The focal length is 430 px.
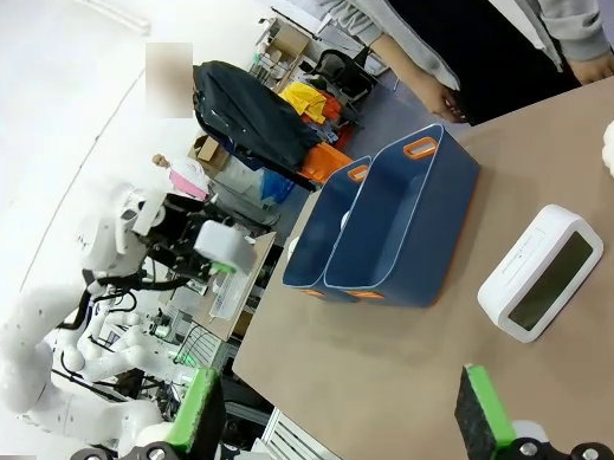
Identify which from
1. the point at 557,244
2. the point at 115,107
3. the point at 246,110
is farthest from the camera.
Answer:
the point at 115,107

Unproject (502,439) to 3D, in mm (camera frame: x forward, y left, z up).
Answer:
(88, -47, -50)

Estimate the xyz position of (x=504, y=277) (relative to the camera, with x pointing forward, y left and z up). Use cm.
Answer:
(38.8, -19.2, -4.5)

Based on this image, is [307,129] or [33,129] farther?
[33,129]

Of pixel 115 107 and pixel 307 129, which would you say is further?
pixel 115 107

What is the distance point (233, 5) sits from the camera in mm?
4658

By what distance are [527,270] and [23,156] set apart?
5.083 metres

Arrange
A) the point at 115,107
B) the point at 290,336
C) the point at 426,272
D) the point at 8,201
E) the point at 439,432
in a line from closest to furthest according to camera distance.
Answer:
the point at 439,432 → the point at 426,272 → the point at 290,336 → the point at 8,201 → the point at 115,107

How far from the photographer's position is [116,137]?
4.679 meters

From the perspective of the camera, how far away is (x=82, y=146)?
4.442m

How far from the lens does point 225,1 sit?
4.621m

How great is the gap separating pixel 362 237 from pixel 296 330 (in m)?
0.315

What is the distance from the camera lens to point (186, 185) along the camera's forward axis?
5047mm

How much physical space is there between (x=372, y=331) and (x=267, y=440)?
63.4 centimetres

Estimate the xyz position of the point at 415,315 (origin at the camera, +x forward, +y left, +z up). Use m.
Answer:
(0.602, -0.157, -0.123)

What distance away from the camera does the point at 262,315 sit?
1209mm

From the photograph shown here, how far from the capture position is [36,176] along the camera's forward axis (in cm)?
413.1

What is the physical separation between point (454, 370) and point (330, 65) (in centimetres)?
450.4

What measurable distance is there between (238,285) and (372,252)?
5.624ft

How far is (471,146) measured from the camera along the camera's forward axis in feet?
2.253

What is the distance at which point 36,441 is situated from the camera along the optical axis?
3.645 meters

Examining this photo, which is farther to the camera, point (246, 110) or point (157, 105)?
point (157, 105)

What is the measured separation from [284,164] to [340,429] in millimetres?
1916
